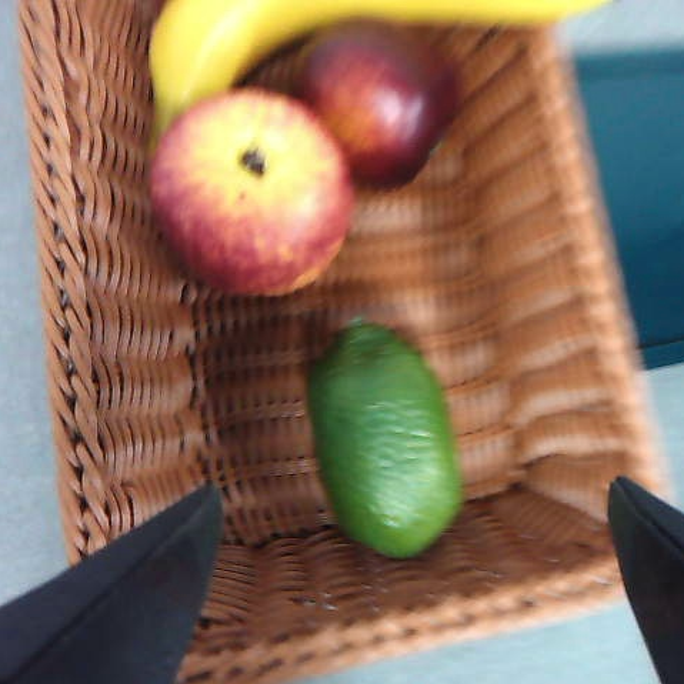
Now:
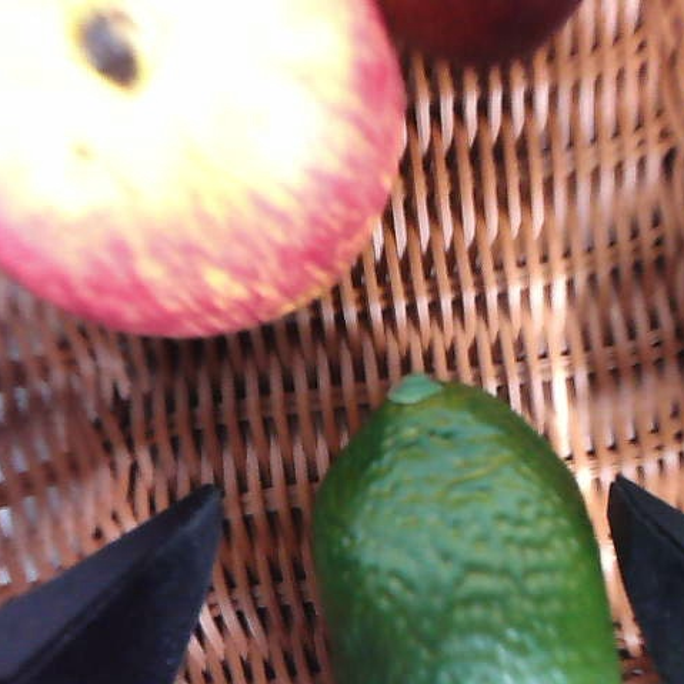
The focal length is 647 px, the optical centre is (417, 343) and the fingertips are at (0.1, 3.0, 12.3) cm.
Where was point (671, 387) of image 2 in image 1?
[492, 352]
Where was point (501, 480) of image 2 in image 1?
[400, 364]
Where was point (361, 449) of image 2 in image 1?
[333, 350]
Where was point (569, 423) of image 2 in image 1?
[439, 371]
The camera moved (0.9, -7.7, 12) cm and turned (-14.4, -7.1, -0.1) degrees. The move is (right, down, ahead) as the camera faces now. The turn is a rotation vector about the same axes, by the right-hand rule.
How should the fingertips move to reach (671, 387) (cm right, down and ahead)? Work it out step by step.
In image 1: (492, 352)
Lens distortion: small
With the camera's turn undone = (492, 352) rotated by (14.4, 7.1, 0.1) degrees = (579, 185)
Parallax in y = 185 − 387 = -202 px
Pixels from centre = 185 − 343 = -158 px
Depth = (focal length × move down − pixels from centre × move ahead) ÷ parallax = (647 × (-7.7) − (-158) × 12) ÷ (-202) = (-4981.9 − (-1896)) ÷ (-202) = -3085.9 ÷ (-202) = 15.3 cm
Right of the camera = (x − centre x) × depth ÷ focal length = (671 − 417) × 15.3 ÷ 647 = 6.0 cm
Down from the camera = (y − centre y) × depth ÷ focal length = (387 − 343) × 15.3 ÷ 647 = 1.0 cm
Offset = (right, down, depth) − fingertips = (6.0, 1.0, 15.3) − (0.1, 3.0, 12.3) = (5.9, -2.0, 3.0) cm
Between the fingers? no
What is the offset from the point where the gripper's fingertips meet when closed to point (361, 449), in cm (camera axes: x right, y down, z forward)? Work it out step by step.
In image 1: (333, 350)
Lens distortion: small
With the camera's turn undone = (333, 350) rotated by (14.4, 7.1, 0.1) degrees = (413, 185)
Parallax in y = 185 − 449 = -264 px
Pixels from centre = 185 − 343 = -158 px
Depth = (focal length × move down − pixels from centre × move ahead) ÷ parallax = (647 × (-7.7) − (-158) × 12) ÷ (-264) = (-4981.9 − (-1896)) ÷ (-264) = -3085.9 ÷ (-264) = 11.7 cm
Right of the camera = (x − centre x) × depth ÷ focal length = (361 − 417) × 11.7 ÷ 647 = -1.0 cm
Down from the camera = (y − centre y) × depth ÷ focal length = (449 − 343) × 11.7 ÷ 647 = 1.9 cm
Offset = (right, down, depth) − fingertips = (-1.0, 1.9, 11.7) − (0.1, 3.0, 12.3) = (-1.1, -1.1, -0.6) cm
Between the fingers? maybe
